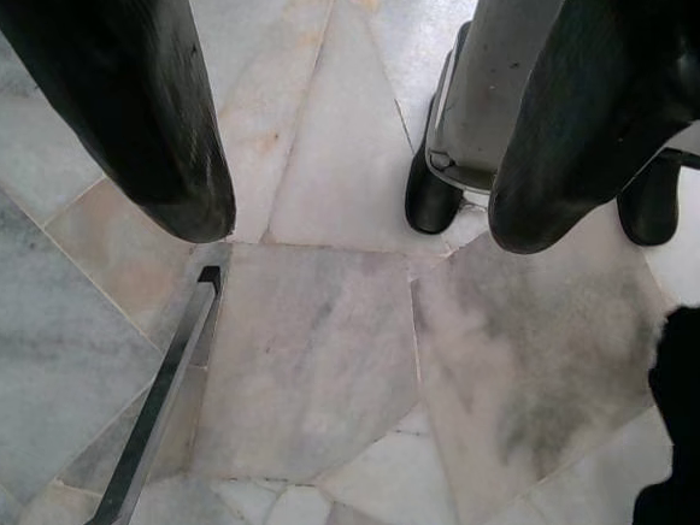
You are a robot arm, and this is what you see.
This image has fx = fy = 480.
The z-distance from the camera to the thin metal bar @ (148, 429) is 43.4 centimetres.
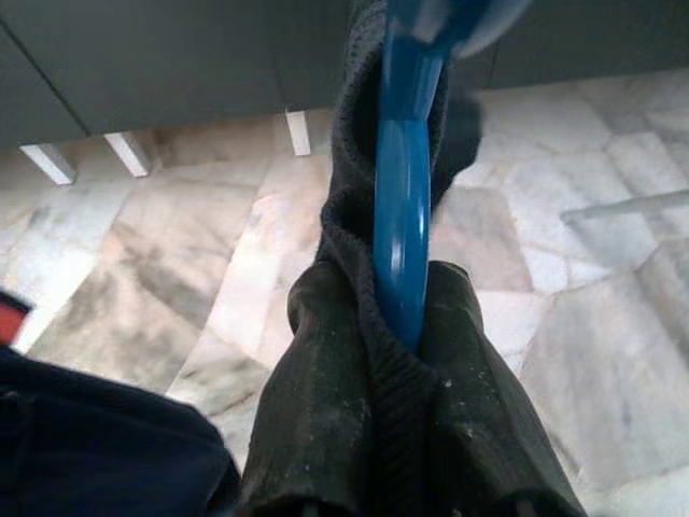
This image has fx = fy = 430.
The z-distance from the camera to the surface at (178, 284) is 88.7 centimetres.
